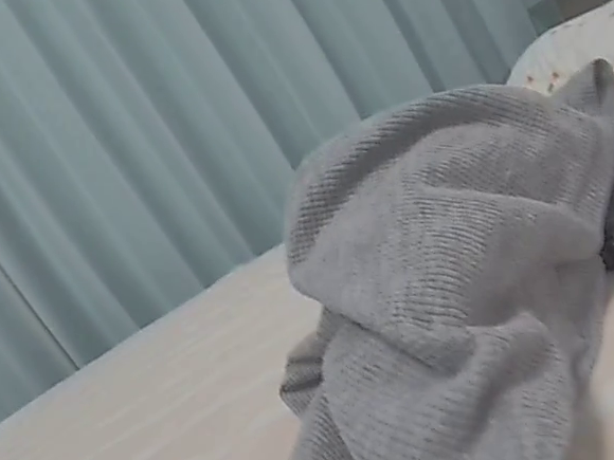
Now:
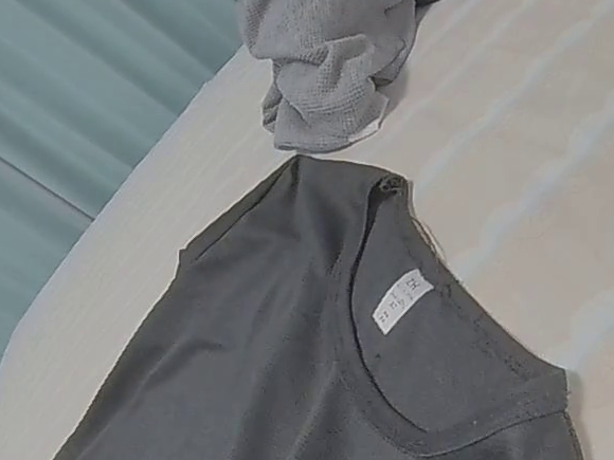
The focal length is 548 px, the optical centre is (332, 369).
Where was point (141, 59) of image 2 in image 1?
[185, 216]
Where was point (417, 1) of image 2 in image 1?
[609, 262]
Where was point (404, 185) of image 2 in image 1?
out of view
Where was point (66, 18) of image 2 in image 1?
[122, 146]
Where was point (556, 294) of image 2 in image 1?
out of view
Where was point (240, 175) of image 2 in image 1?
out of view
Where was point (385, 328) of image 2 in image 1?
out of view
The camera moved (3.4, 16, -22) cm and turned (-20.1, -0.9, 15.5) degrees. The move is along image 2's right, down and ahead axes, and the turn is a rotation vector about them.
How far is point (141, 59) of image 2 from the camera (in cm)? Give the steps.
In image 1: (185, 216)
Lens distortion: too large to triangulate
Depth by eye ~ 137.2 cm
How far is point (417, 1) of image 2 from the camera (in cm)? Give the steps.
In image 1: (609, 262)
Lens distortion: too large to triangulate
Depth by eye ~ 43.9 cm
